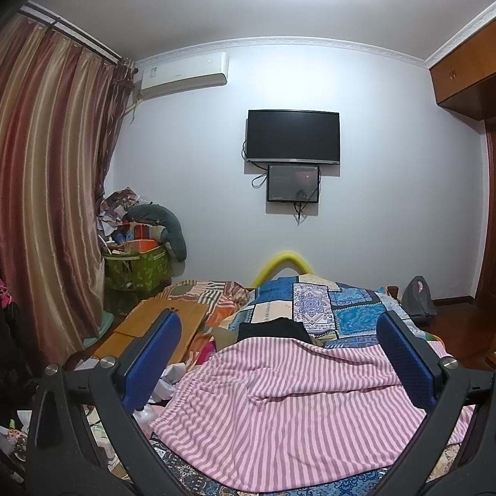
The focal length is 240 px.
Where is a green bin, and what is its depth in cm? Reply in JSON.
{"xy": [136, 267], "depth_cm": 148.0}
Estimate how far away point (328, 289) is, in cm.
109.8
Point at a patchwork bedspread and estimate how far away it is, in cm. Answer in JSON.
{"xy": [314, 301], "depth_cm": 99.4}
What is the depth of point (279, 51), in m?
1.550
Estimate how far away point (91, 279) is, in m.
1.315
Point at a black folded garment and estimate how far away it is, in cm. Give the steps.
Pixel: (273, 327)
Edges: (238, 329), (305, 330)
Apparent size = √((305 - 238)² + (330 - 329)²) = 67 px
Actual size ≈ 22.3 cm
Distance from the camera = focal length × actual size / apparent size = 240 × 22.3 / 67 = 79.9 cm
